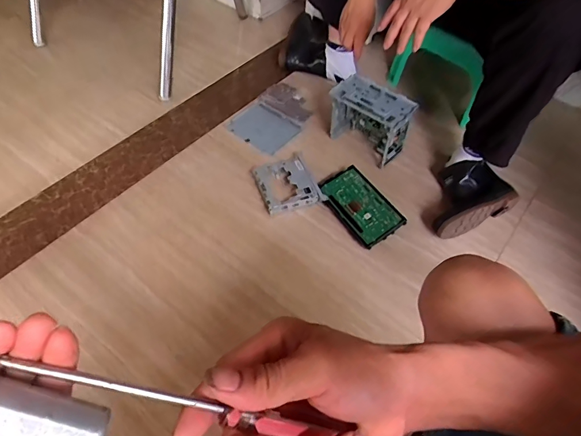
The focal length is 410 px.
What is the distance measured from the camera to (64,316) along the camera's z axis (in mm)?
806

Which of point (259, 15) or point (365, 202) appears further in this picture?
point (259, 15)

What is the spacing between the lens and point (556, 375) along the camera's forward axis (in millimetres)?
282

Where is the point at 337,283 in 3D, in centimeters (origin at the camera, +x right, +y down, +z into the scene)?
(10.0, 14.1, 88.4)

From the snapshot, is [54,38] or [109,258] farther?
[54,38]

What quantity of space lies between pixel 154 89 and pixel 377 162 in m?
0.684

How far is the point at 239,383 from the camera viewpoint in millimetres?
223

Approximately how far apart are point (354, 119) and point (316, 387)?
982 mm

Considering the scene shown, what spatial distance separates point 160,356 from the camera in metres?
0.794

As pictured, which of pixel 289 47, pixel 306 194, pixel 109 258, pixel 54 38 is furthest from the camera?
pixel 54 38

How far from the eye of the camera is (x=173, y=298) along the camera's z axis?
0.855 metres

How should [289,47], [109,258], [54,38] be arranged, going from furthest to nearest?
1. [54,38]
2. [289,47]
3. [109,258]

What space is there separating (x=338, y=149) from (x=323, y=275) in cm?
37.3

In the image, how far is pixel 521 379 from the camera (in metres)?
0.275

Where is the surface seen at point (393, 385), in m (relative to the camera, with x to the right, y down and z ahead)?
(0.060, 0.097, 0.241)

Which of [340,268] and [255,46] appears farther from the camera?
[255,46]

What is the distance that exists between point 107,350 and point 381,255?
0.595 m

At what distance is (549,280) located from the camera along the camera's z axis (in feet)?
2.879

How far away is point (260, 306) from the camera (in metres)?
0.847

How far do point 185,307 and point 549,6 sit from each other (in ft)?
2.546

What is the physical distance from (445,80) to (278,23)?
0.613m

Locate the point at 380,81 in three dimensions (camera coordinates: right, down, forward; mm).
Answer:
(284, -429, 1304)

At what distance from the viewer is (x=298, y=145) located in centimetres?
110.0
